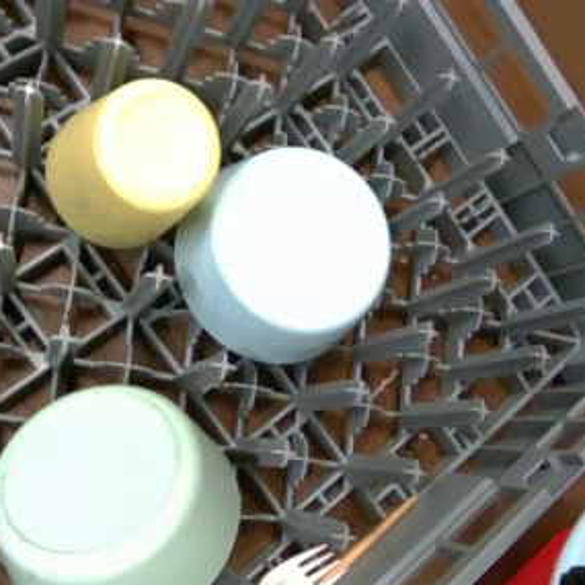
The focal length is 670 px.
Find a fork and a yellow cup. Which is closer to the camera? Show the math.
Fork: at (300, 577), depth ≈ 34.7 cm
Yellow cup: at (136, 146), depth ≈ 28.5 cm
Depths: 28.5 < 34.7
Closer: yellow cup
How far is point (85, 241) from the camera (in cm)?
38.8
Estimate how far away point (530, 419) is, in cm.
43.3
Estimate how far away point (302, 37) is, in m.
0.454
